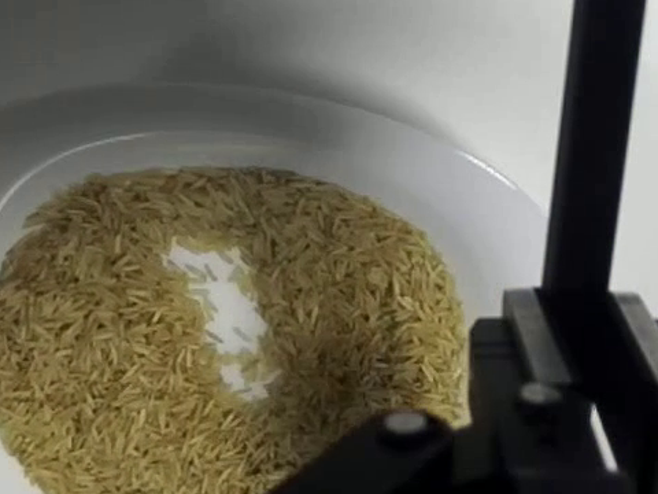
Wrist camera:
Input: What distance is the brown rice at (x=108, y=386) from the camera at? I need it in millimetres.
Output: The brown rice at (x=108, y=386) has a depth from the camera of 331 mm.
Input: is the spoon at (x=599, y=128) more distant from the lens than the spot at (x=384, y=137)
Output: Nope.
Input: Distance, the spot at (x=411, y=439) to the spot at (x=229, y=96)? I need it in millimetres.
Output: The actual distance between the spot at (x=411, y=439) and the spot at (x=229, y=96) is close to 183 mm.
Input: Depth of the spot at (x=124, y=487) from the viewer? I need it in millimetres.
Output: The range from the camera to the spot at (x=124, y=487) is 351 mm.
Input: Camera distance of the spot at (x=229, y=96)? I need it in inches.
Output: The depth of the spot at (x=229, y=96) is 11 in.
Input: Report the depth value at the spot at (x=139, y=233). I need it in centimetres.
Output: In this image, the depth of the spot at (x=139, y=233) is roughly 32 cm.
